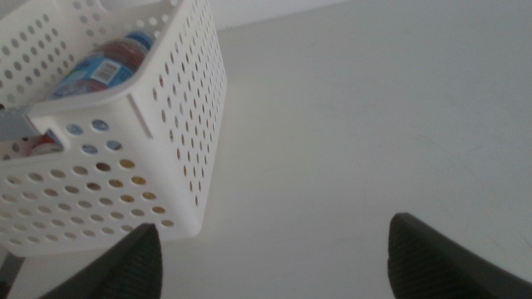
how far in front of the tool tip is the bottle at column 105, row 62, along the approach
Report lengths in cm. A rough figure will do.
23 cm more.
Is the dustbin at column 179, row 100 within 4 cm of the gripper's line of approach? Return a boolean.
False
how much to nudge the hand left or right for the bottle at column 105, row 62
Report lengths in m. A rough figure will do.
From here, 0.14 m left.
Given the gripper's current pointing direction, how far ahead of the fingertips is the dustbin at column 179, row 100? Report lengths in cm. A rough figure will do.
Roughly 16 cm.
